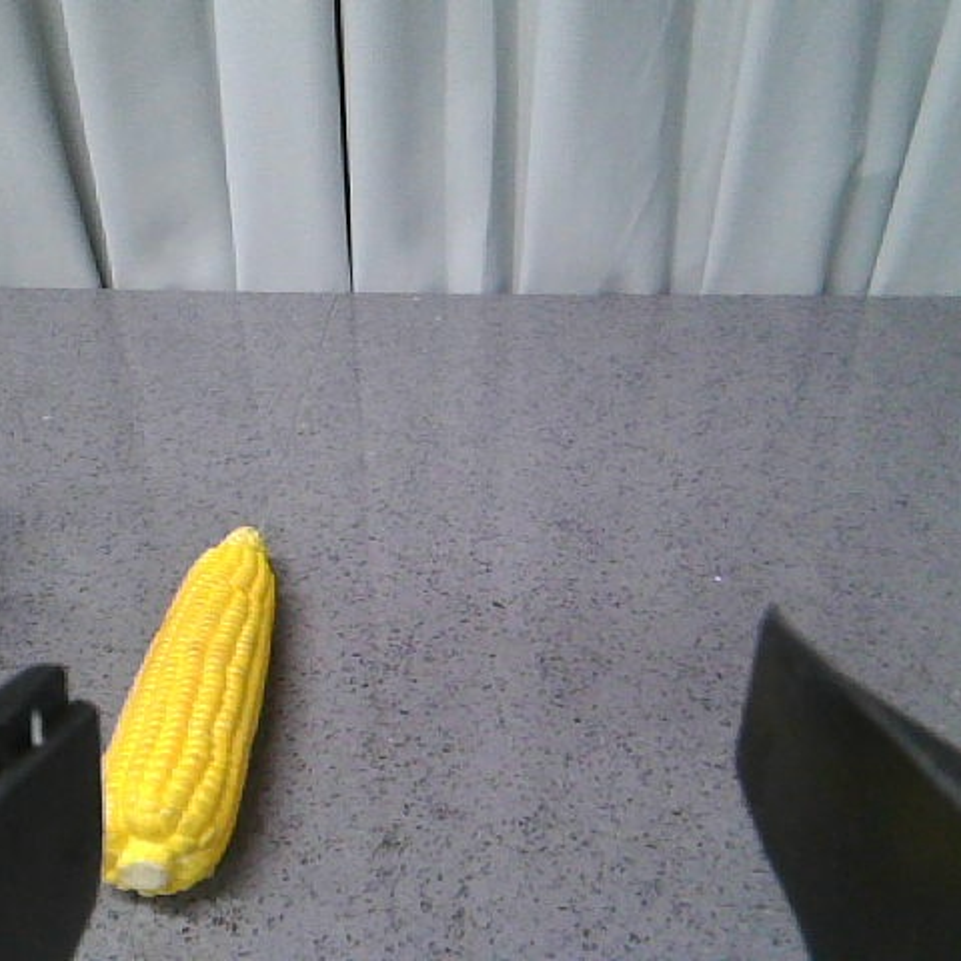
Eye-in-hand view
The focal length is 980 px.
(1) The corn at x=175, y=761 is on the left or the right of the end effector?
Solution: My answer: left.
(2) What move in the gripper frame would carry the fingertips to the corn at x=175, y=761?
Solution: It's 0.077 meters to the left, 0.139 meters down and 0.174 meters forward in the gripper's frame.
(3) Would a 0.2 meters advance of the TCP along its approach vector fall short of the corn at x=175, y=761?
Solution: no
